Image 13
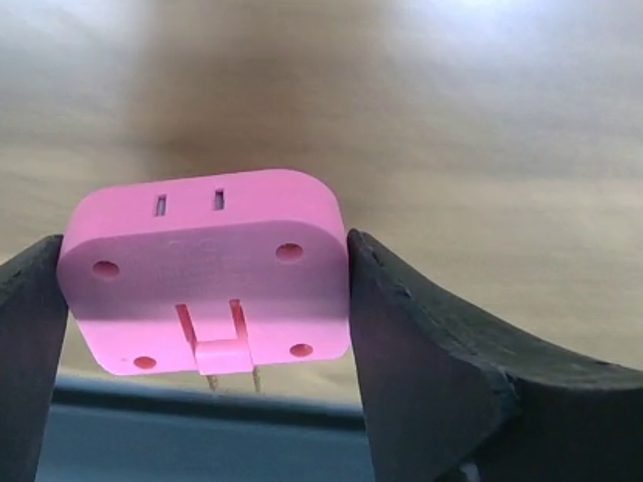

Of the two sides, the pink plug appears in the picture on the left.
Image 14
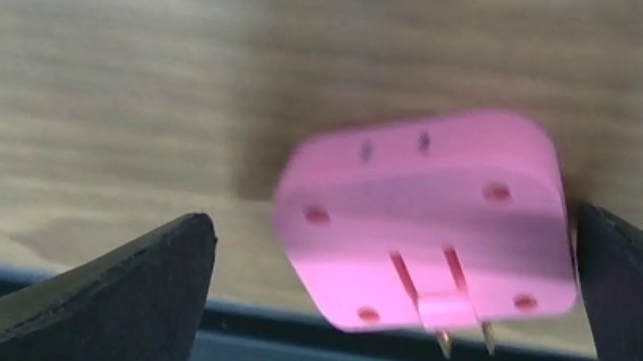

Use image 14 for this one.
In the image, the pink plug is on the right.
